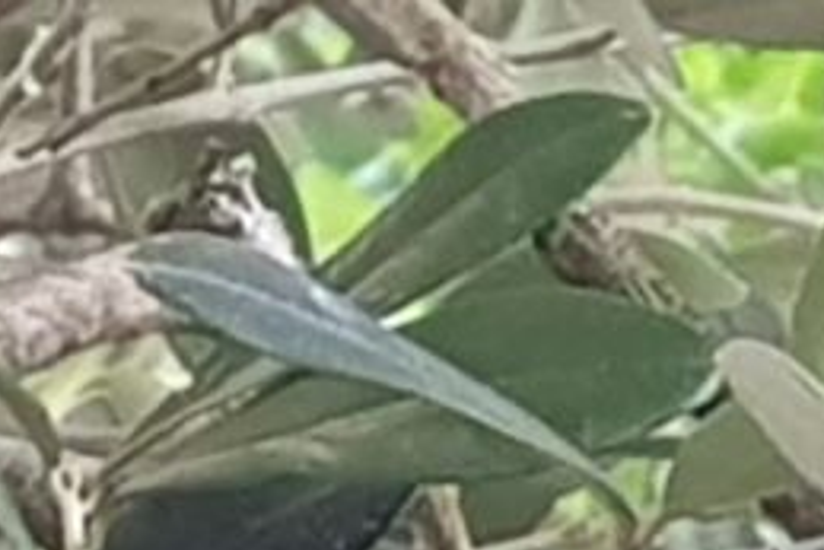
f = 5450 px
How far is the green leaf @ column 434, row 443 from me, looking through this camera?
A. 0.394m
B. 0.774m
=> A. 0.394m
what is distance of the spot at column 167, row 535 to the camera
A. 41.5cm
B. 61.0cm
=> A. 41.5cm
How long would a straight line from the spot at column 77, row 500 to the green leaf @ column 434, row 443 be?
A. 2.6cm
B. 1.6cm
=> A. 2.6cm
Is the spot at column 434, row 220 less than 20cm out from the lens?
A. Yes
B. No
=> B. No
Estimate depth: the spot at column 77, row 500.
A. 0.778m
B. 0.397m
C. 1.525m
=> B. 0.397m
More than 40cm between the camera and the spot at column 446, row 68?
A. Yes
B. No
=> A. Yes
